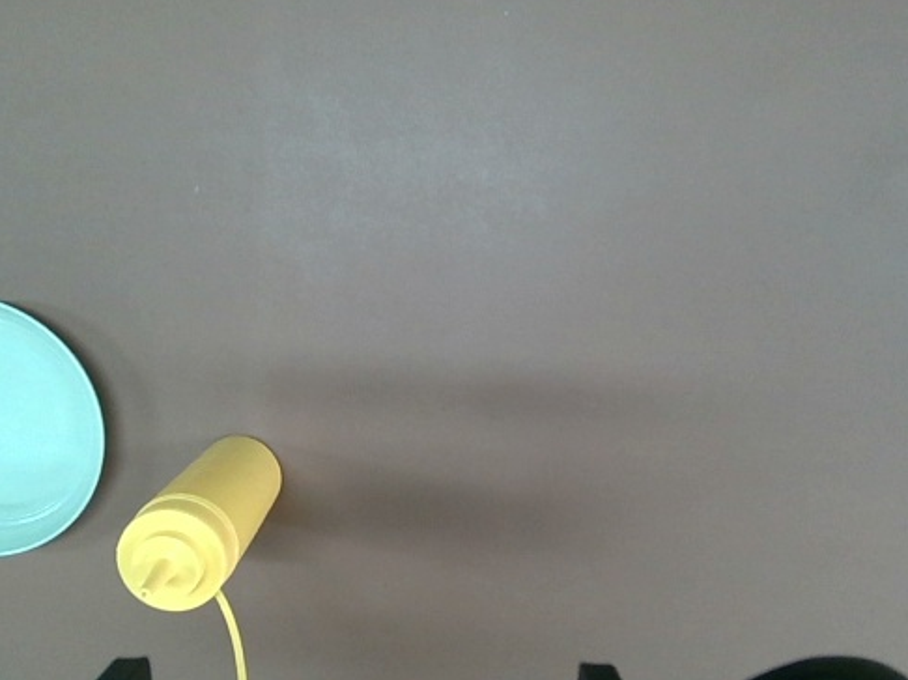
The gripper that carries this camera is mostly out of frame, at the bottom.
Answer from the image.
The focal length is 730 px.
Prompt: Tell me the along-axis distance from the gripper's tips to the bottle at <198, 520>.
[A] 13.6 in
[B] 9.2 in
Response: B

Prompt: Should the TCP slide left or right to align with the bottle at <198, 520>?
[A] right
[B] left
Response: B

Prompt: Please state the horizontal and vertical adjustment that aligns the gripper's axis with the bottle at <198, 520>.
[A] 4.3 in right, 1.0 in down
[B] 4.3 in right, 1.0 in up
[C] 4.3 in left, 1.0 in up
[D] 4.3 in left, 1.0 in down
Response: D

